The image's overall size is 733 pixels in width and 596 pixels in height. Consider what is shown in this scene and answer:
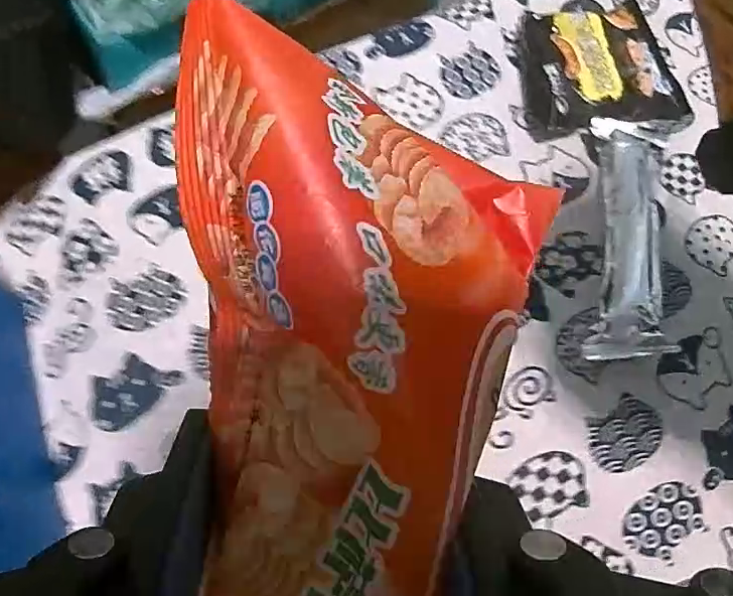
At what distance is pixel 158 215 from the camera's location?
31.8 cm

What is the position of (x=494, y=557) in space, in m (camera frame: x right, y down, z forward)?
(0.019, 0.037, 0.082)

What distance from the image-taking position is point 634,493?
249 millimetres

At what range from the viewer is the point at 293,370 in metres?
0.091

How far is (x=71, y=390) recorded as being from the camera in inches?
10.70

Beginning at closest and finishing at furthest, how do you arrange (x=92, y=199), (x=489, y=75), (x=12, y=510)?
(x=12, y=510) → (x=92, y=199) → (x=489, y=75)

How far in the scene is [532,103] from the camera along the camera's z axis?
0.348m

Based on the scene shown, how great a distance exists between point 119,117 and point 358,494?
0.459m

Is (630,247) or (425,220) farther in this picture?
(630,247)

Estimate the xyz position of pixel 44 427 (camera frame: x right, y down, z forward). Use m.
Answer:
(-0.155, 0.065, 0.267)

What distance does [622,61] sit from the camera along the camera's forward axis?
33.2 cm

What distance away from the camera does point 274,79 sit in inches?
3.44

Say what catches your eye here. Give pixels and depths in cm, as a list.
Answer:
- orange snack bag [346, 354]: 8.7 cm

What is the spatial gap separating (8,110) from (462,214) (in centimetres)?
42.4

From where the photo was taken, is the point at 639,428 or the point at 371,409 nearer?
the point at 371,409

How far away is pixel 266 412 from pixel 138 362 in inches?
7.98

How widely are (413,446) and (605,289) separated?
0.228 metres

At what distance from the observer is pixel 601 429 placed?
0.268m
